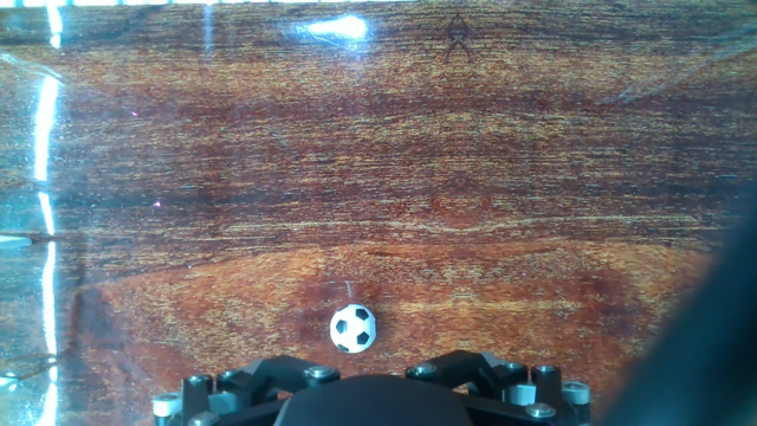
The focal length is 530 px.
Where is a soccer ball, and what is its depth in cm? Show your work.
Pixel: (353, 321)
Edge pixels: (353, 304), (353, 352)
Span in the image = 352 - 304 = 48 px
Actual span ≈ 3.4 cm
Distance from the camera = focal length × actual span / span in the image = 530 × 3.4 / 48 = 37.5 cm
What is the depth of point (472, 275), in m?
0.43
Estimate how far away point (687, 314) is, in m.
0.43
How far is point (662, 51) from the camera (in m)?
0.43
